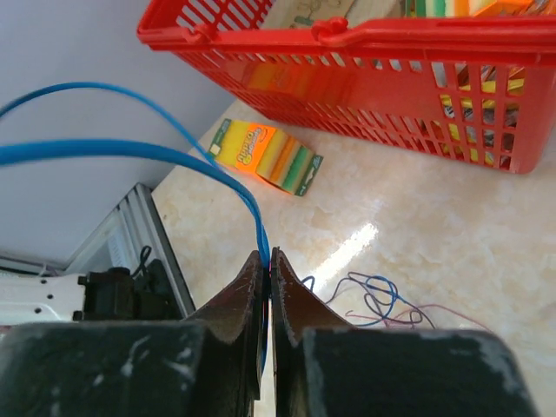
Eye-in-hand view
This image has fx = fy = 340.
<question>Find the distance between the point at (490, 241) and the camera.</question>
<answer>around 34.6 cm</answer>
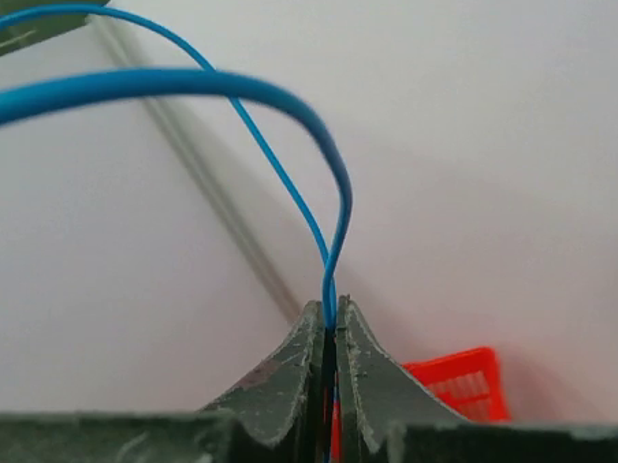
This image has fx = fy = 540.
<question>Find the distance between the point at (75, 171) and the camera.</question>
<answer>around 84.6 cm</answer>
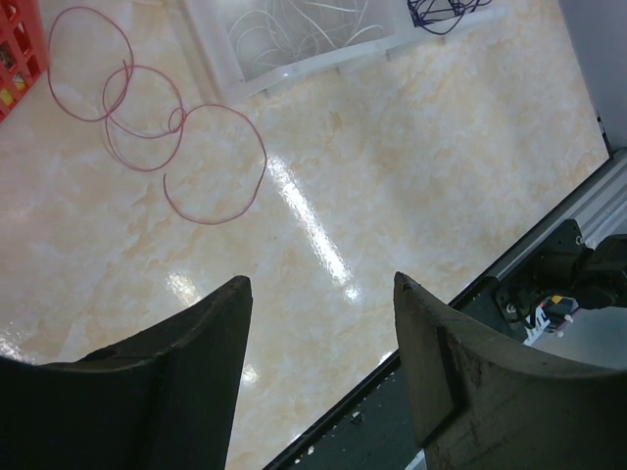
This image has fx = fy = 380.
<question>Find the distance between the point at (416, 317) and the camera.</question>
<answer>around 11.0 cm</answer>
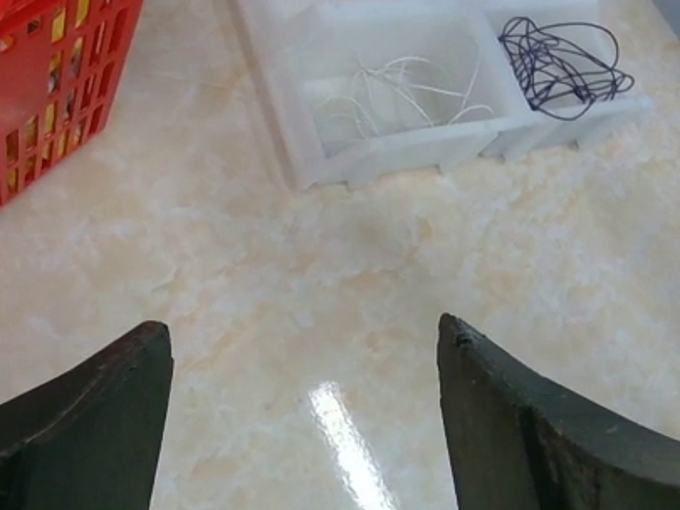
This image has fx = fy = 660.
<question>Find the distance between the point at (83, 321) and the camera.</question>
<answer>around 44.0 cm</answer>
